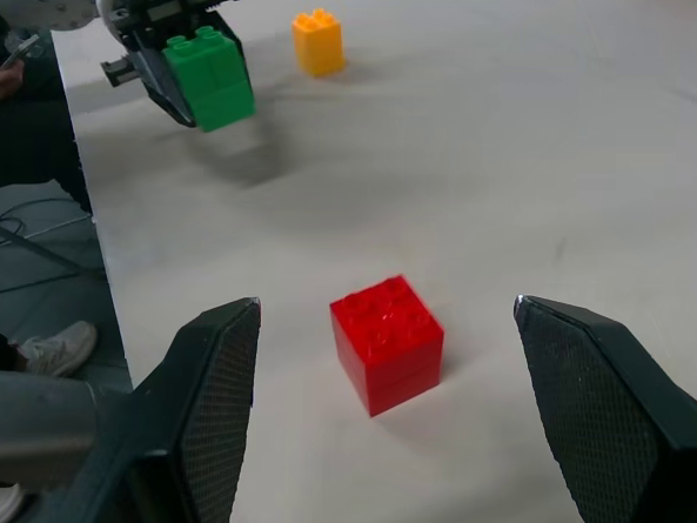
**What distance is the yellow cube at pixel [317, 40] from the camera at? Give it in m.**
0.364

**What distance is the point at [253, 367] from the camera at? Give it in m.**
0.093

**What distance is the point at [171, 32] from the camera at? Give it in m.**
0.272

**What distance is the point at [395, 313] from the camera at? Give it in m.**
0.162

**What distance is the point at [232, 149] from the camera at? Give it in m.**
0.313

